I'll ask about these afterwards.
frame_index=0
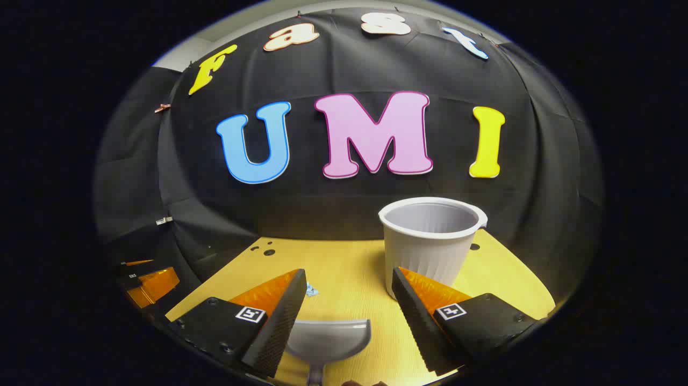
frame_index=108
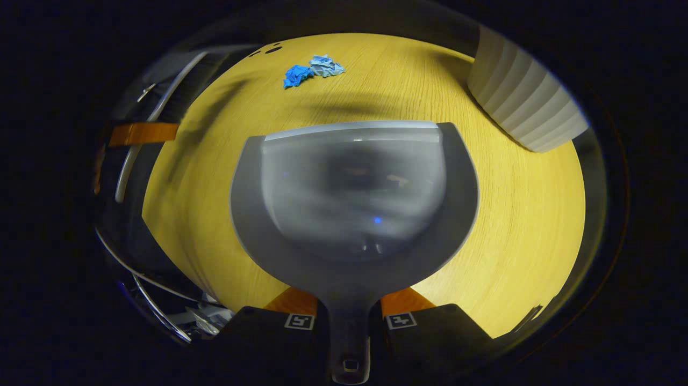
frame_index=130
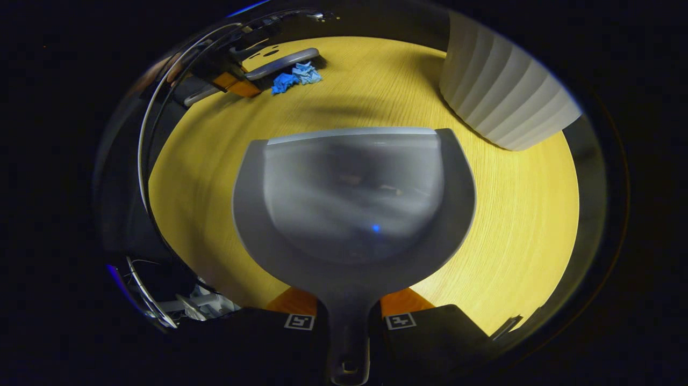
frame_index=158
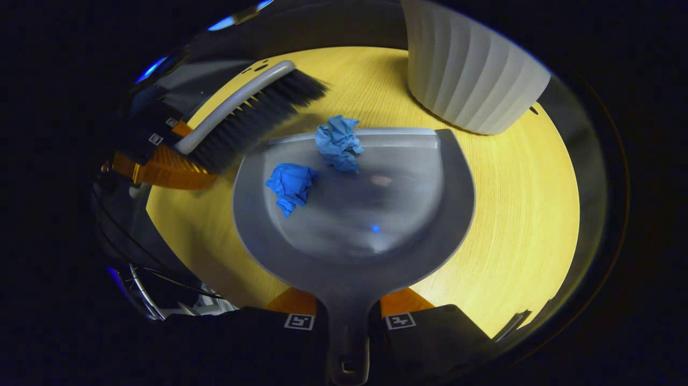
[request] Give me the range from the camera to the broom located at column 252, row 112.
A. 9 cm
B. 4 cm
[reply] A
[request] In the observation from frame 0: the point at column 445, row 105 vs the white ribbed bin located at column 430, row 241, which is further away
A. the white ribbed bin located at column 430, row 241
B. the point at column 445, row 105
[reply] B
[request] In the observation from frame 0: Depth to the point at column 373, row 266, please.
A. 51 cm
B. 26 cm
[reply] A
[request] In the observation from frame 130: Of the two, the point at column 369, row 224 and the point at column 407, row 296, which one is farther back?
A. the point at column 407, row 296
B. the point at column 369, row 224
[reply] B
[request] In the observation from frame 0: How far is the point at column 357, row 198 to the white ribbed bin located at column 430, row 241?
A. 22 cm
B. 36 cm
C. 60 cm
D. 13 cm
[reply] B
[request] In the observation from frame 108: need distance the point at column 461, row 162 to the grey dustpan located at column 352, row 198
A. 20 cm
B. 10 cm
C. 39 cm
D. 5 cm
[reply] B
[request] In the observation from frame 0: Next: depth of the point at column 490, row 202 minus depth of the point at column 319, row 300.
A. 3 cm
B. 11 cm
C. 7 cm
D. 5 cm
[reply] B
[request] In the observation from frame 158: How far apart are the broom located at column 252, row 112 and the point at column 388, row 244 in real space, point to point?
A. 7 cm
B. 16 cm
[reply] B
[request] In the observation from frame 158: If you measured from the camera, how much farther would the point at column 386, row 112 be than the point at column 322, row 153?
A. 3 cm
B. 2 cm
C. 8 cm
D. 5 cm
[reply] D
